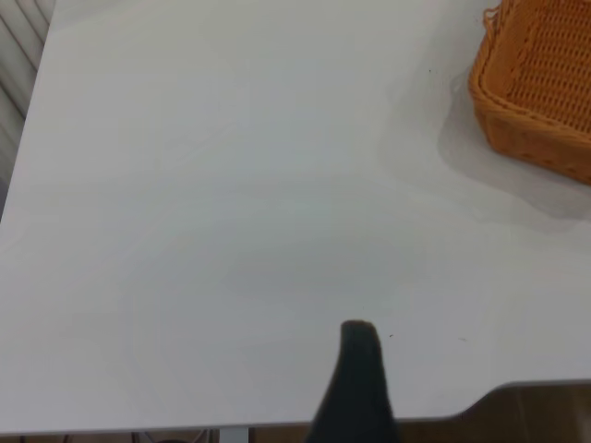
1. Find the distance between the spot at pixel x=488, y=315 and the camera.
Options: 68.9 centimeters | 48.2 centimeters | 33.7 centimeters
48.2 centimeters
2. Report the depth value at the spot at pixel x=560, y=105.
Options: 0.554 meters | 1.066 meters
0.554 meters
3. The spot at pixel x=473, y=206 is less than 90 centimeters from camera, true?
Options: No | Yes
Yes
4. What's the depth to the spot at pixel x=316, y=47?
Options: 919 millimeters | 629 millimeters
629 millimeters
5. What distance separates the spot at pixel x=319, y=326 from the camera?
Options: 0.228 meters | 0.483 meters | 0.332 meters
0.483 meters
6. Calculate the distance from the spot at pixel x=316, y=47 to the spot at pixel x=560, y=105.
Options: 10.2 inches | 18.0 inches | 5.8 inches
10.2 inches
